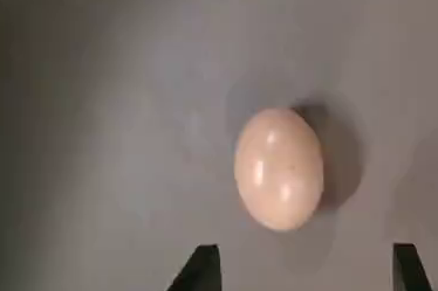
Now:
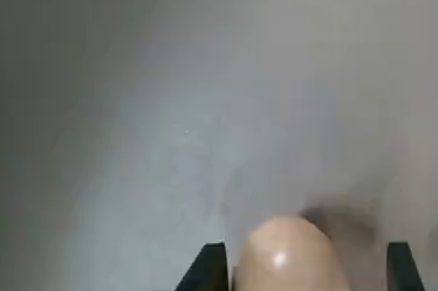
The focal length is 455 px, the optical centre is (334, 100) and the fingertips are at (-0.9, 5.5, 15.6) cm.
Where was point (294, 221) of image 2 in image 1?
[283, 112]
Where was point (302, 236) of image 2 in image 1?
[289, 124]
